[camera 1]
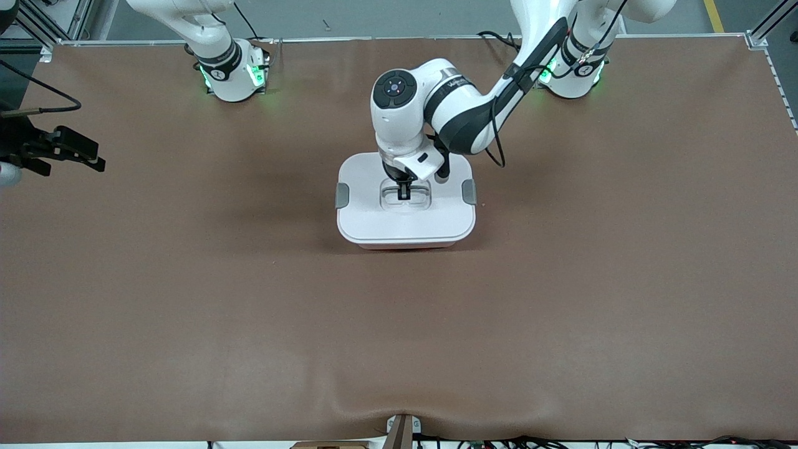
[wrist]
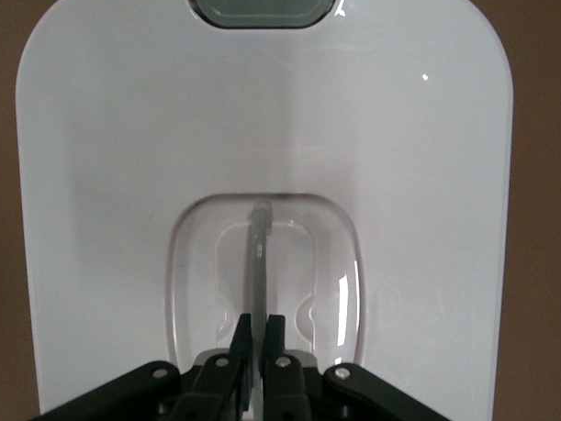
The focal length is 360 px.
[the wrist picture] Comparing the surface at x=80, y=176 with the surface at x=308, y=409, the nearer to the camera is the surface at x=308, y=409.
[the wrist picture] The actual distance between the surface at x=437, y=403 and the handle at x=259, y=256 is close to 0.122 metres.
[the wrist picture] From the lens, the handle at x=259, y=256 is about 0.161 metres away.
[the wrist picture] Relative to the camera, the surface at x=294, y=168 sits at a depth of 0.159 metres.
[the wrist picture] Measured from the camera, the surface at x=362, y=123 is 0.159 metres away.
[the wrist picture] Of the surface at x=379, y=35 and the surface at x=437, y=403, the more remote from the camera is the surface at x=437, y=403.
